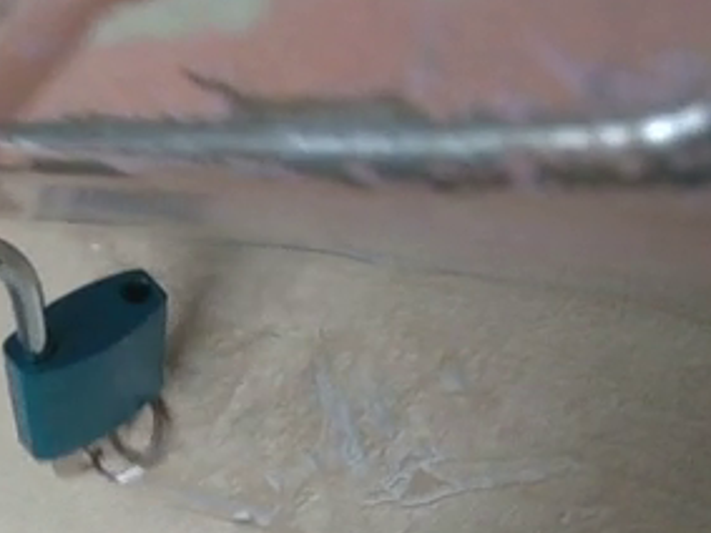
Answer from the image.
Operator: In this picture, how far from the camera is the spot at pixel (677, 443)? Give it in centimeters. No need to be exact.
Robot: Maybe 11 centimeters.
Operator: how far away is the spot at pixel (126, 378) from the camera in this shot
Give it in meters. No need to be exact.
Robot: It's roughly 0.15 meters from the lens.
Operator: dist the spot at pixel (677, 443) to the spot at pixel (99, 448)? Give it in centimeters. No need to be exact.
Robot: Roughly 10 centimeters in a straight line.
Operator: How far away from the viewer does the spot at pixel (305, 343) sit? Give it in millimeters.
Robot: 145 millimeters from the camera.
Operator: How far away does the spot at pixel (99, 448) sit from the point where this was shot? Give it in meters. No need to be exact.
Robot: The spot at pixel (99, 448) sits about 0.17 meters away.
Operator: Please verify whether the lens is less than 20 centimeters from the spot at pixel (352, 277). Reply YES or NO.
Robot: YES
